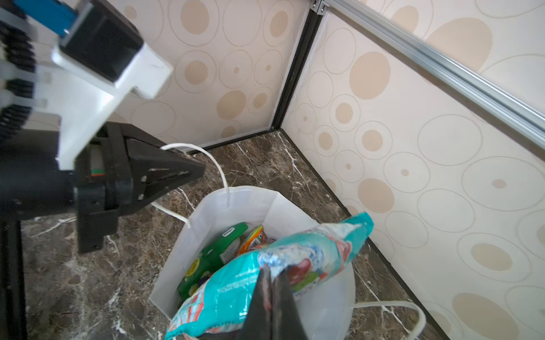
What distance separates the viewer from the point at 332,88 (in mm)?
576

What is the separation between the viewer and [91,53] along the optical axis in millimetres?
99

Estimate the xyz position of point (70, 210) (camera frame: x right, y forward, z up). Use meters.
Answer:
(-0.143, 0.135, -0.028)

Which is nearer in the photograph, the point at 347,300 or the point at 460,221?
the point at 347,300

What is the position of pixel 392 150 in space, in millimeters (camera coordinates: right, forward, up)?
(313, 496, 45)

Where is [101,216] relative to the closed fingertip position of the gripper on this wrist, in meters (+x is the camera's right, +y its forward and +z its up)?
(-0.112, 0.032, 0.020)

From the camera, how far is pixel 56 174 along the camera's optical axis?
0.12 metres

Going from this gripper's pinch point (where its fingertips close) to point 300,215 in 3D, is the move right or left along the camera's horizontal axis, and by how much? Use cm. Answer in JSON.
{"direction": "right", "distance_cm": 4.2}

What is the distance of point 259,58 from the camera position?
1.793 ft

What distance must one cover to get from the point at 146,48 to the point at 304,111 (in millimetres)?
623

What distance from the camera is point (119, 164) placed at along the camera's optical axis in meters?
0.13

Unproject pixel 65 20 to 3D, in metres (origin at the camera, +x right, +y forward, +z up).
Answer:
(-0.100, 0.092, 0.067)

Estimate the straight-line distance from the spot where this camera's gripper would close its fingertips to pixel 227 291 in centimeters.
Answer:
2.6

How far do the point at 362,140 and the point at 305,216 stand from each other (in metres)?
0.38

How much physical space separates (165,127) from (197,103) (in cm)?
10.9

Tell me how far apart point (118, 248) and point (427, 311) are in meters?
0.80

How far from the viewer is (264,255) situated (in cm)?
9.3

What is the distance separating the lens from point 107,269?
1.233ft

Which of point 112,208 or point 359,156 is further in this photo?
point 359,156

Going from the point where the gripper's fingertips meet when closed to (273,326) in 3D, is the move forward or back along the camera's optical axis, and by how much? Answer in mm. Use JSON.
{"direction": "back", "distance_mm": 31}

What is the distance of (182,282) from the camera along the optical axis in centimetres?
26.1

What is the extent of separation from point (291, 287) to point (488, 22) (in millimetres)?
502

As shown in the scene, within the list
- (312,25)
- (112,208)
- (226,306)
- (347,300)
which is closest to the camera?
(226,306)

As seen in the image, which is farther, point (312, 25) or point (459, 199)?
point (312, 25)

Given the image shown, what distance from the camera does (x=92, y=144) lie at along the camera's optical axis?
136mm

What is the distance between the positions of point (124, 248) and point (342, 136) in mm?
622

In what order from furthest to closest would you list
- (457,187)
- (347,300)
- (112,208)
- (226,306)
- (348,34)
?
(348,34) > (457,187) > (347,300) > (112,208) > (226,306)
